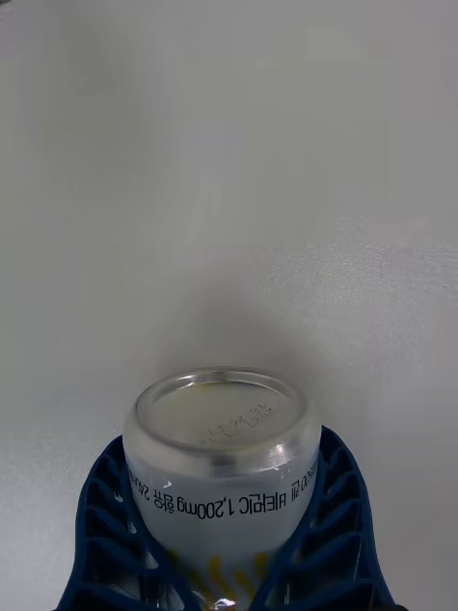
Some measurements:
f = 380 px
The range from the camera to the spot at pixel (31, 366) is 0.135 m.
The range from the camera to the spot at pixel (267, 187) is 0.122 m.
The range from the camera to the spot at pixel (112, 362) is 0.133 m.
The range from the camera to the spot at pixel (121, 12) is 0.122 m.
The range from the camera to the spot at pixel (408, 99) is 0.117 m.
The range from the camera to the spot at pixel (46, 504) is 0.139 m.
